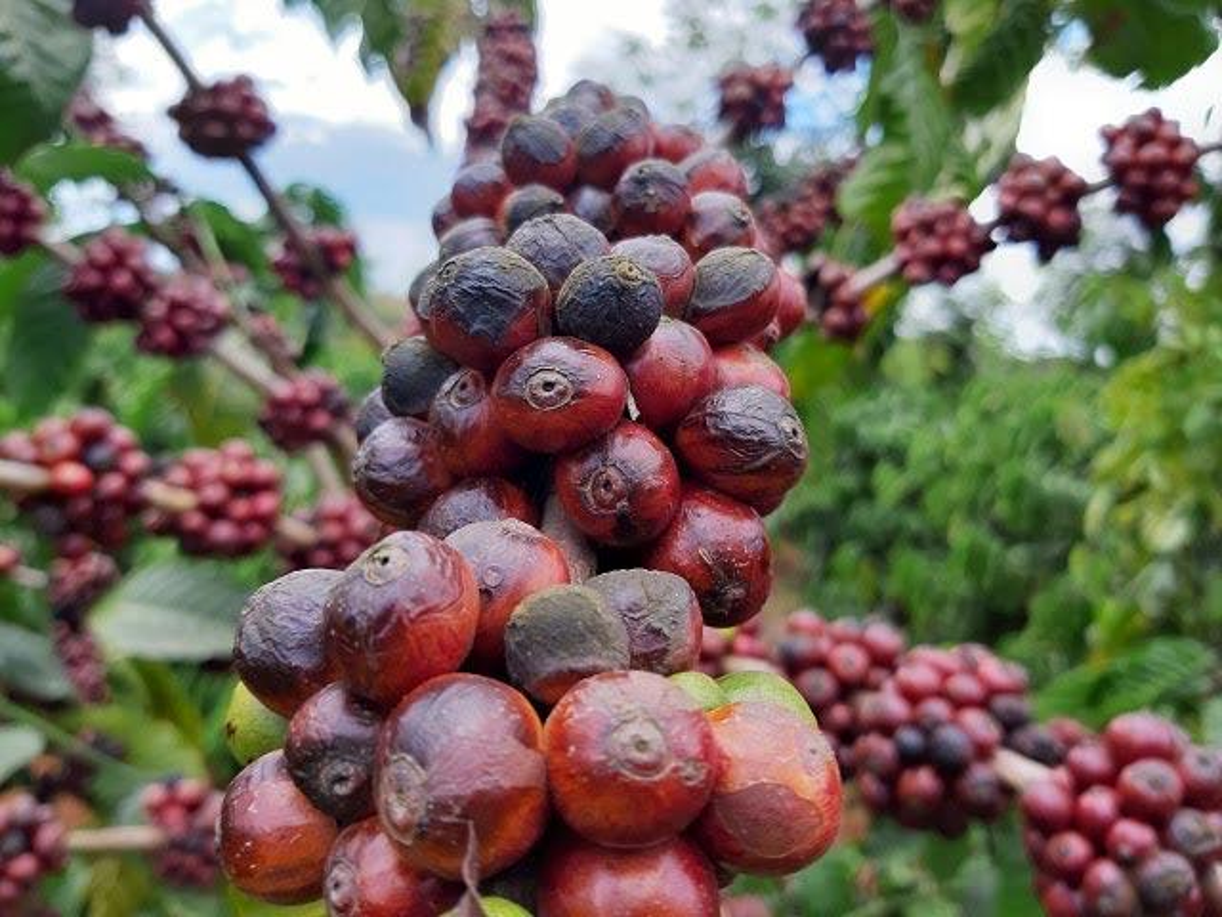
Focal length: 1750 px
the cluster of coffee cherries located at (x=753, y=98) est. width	42 mm
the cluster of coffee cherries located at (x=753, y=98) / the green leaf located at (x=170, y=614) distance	393 mm
